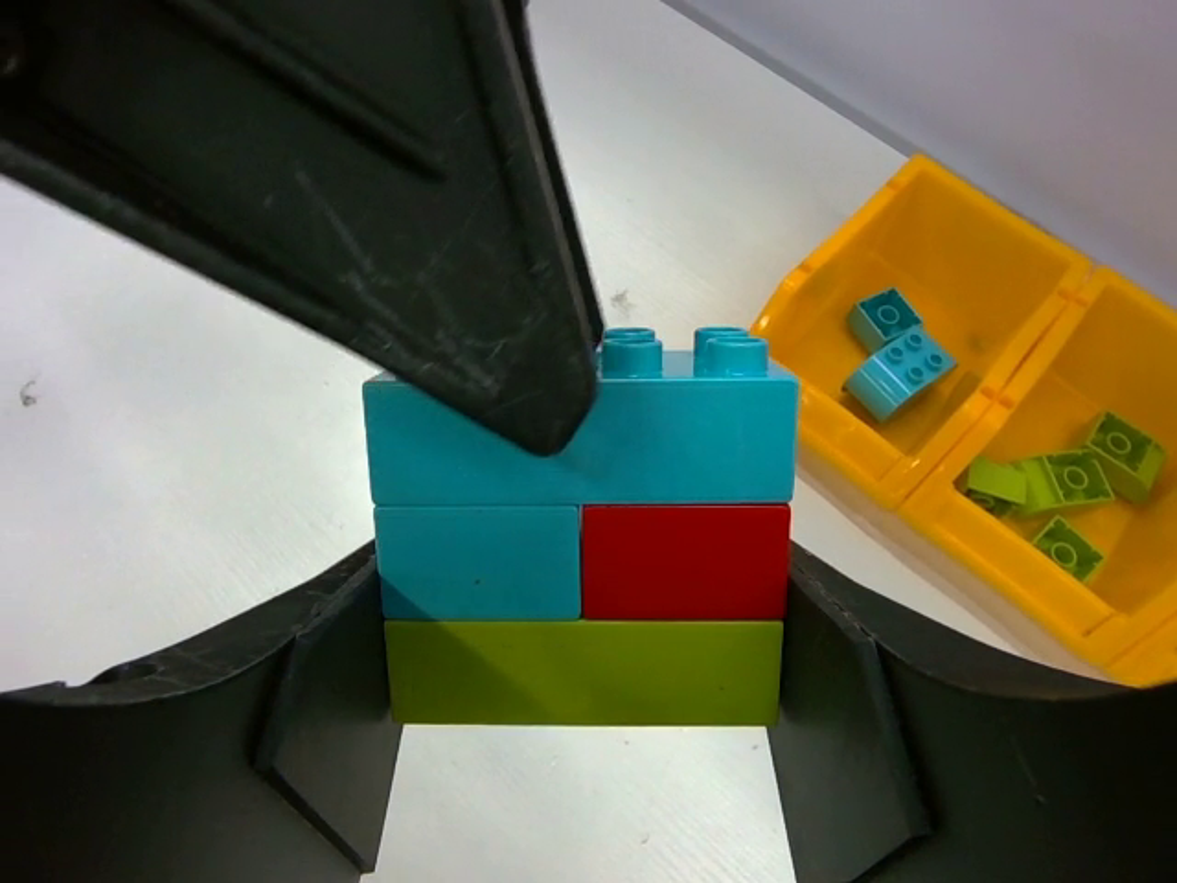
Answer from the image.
Which direction, left or right as seen in the image, should the lime green brick at (1060, 541) be nudged to get it closer to the lime green lego at (598, 672)?

left

After turning the image a quarter turn clockwise, would the lime green brick at (1060, 541) sit above or below the lime green lego at (598, 672)?

below

